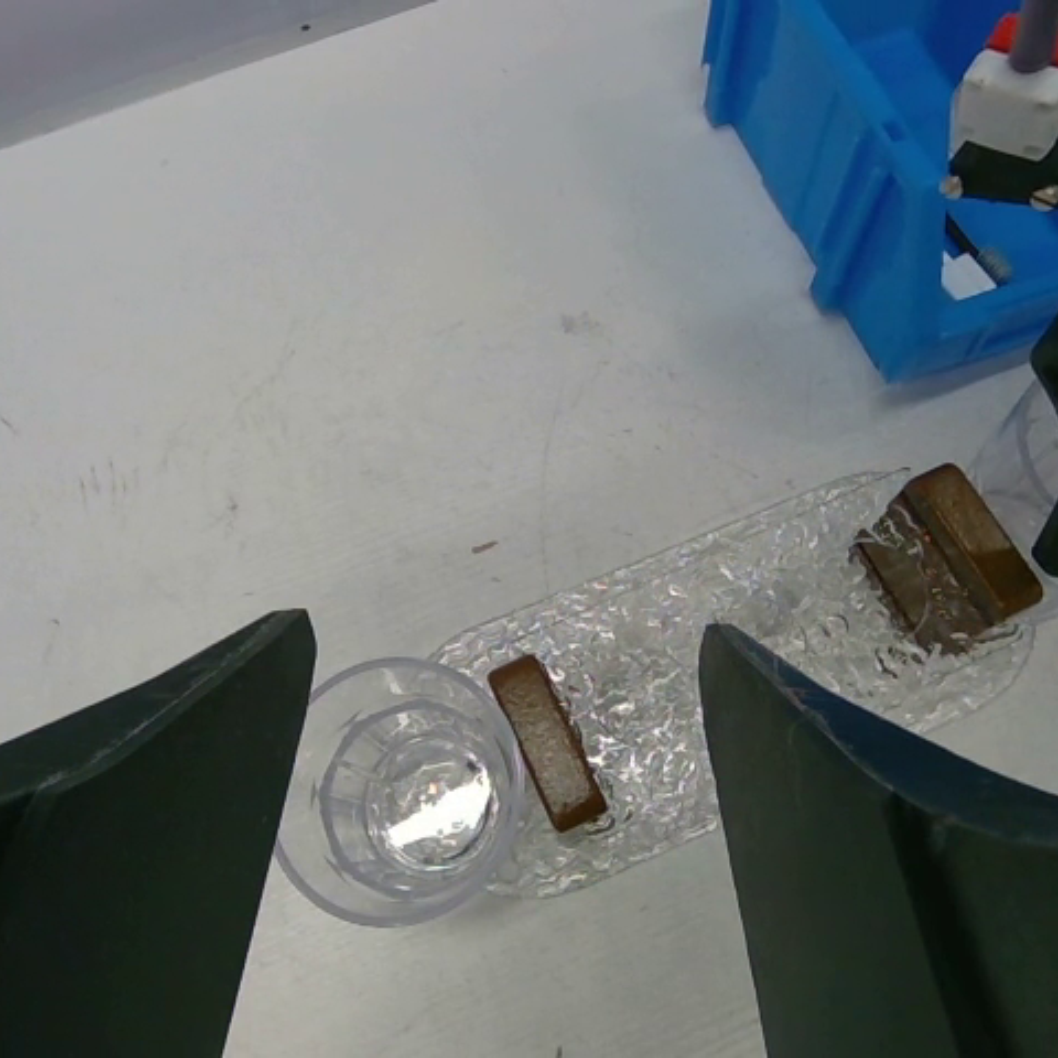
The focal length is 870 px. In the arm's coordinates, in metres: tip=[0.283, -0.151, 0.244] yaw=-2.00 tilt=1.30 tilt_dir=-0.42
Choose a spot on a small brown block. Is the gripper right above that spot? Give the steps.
Small brown block: at (523, 688)
Where the gripper would land: (535, 771)
Offset right in the picture ≈ -0.005 m
Offset up in the picture ≈ 0.027 m
Picture right, in the arm's axes = (cos(yaw), sin(yaw)) = (cos(-2.00), sin(-2.00)) = (-0.416, -0.909)
Picture up, in the arm's axes = (-sin(yaw), cos(yaw)) = (0.909, -0.416)
Move = offset right × picture right + offset up × picture up = -0.005 × (-0.416, -0.909) + 0.027 × (0.909, -0.416) = (0.027, -0.007) m
Goal = tip + move = (0.283, -0.151) + (0.027, -0.007) = (0.310, -0.158) m
Distance to move = √(0.027² + (-0.007)²) = 0.028 m
Lined up (within 0.02 m)? 0.028 ≥ 0.02, so no
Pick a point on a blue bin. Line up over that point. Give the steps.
Blue bin: at (832, 89)
Where the gripper would land: (535, 771)
Offset right in the picture ≈ 0.123 m
Offset up in the picture ≈ 0.279 m
Picture right, in the arm's axes = (cos(yaw), sin(yaw)) = (cos(-2.00), sin(-2.00)) = (-0.416, -0.909)
Picture up, in the arm's axes = (-sin(yaw), cos(yaw)) = (0.909, -0.416)
Move = offset right × picture right + offset up × picture up = 0.123 × (-0.416, -0.909) + 0.279 × (0.909, -0.416) = (0.202, -0.228) m
Goal = tip + move = (0.283, -0.151) + (0.202, -0.228) = (0.485, -0.379) m
Distance to move = √(0.202² + (-0.228)²) = 0.305 m
Lined up before moving (within 0.02 m)? 0.305 ≥ 0.02, so no
